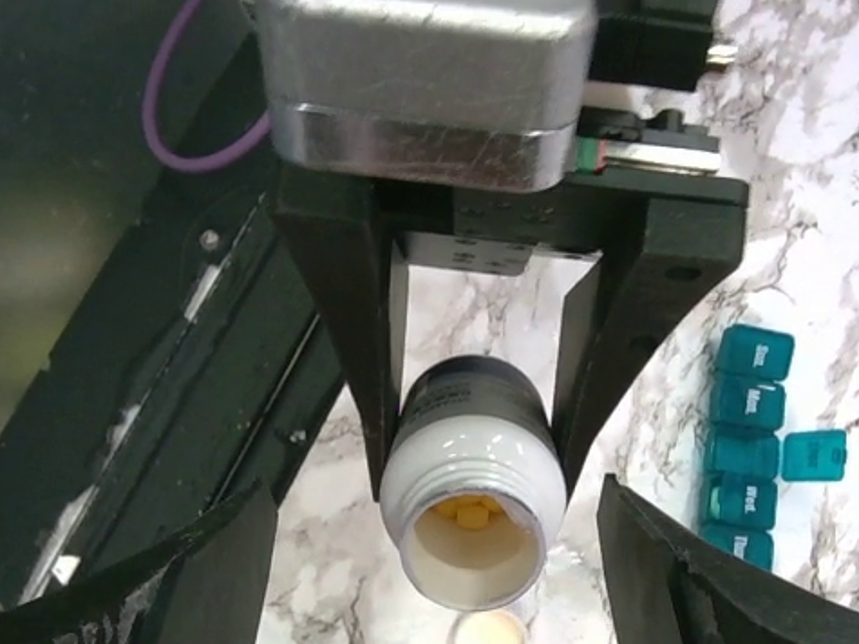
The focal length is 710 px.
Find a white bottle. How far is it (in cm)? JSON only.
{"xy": [472, 494], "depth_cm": 16.7}
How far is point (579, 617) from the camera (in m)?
0.405
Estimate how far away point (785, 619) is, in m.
0.079
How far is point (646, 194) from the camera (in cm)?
14.1
